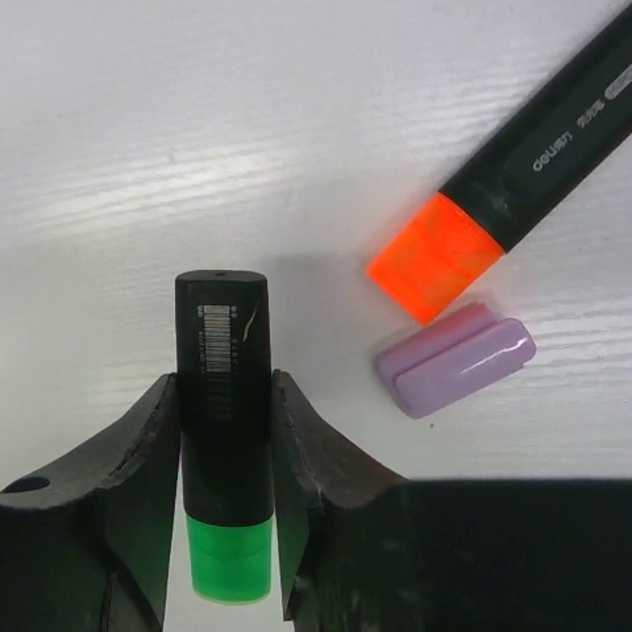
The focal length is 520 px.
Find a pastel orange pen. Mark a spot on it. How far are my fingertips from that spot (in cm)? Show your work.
Where the fingertips would meet: pixel (227, 386), depth ~ 14.9 cm
Pastel orange pen: pixel (605, 92), depth ~ 13.4 cm
Forward = object depth - fingertip depth = 13.4 - 14.9 = -1.5 cm
Right of the fingertips ~ 9.9 cm
Down from the fingertips ~ -7.8 cm
Distance = sqrt(forward**2 + right**2 + down**2) = sqrt((-1.5)**2 + 9.9**2 + (-7.8)**2) = 12.7 cm
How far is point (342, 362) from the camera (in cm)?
18.1
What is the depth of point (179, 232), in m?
0.182
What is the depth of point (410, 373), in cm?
16.1
